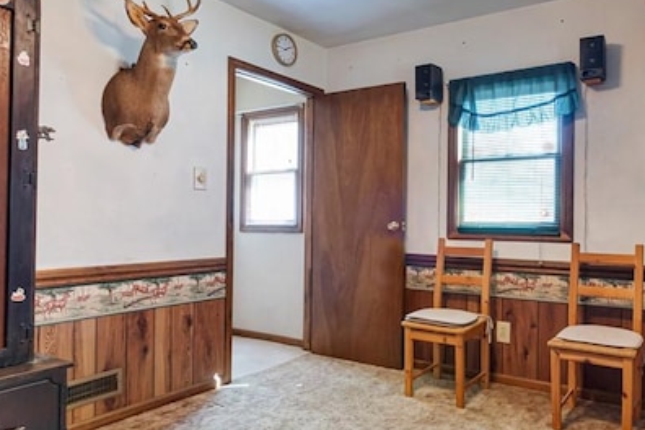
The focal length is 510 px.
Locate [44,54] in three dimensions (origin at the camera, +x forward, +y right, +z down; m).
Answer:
(2.71, -1.31, -0.77)

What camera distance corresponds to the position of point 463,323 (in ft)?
9.71

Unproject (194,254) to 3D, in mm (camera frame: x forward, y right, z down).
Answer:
(3364, -777, 251)

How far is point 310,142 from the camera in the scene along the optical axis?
170 inches

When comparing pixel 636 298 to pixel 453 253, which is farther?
pixel 453 253

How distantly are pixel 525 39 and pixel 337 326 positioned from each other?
252 centimetres

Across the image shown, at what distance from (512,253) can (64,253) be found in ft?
8.47

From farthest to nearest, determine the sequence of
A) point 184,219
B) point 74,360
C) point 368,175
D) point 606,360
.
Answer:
1. point 368,175
2. point 184,219
3. point 74,360
4. point 606,360

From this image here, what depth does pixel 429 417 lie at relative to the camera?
276 centimetres

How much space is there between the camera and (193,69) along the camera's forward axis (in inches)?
132

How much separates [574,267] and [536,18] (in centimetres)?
166

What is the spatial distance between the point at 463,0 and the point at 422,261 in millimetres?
1813

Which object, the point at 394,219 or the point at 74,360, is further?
the point at 394,219

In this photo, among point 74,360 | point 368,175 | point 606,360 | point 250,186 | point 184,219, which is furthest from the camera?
point 250,186

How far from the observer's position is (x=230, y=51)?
3.58 meters

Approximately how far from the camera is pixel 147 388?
3107 millimetres

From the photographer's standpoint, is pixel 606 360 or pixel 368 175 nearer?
pixel 606 360

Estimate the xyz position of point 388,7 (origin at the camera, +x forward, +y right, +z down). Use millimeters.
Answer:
(3432, 455, -1394)

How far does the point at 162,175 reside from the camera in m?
3.20

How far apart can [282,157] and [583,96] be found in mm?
2726

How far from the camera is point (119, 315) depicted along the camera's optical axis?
2.98 metres

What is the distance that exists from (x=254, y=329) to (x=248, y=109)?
6.88 ft

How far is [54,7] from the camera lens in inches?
108
